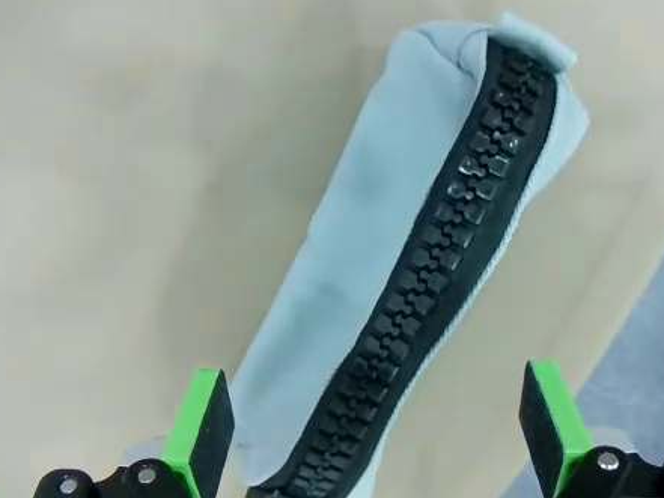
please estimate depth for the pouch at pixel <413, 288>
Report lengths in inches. 6.5 inches, roughly.
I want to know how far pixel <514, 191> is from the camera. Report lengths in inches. About 6.2 inches from the camera.
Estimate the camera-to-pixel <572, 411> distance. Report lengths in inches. 4.3 inches, roughly.
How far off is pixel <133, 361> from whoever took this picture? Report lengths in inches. Depth: 10.9 inches.
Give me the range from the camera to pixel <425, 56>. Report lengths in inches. I'd estimate 8.0 inches.
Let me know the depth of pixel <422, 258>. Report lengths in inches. It's roughly 6.4 inches from the lens.
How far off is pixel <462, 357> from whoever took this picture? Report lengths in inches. 10.4 inches from the camera.
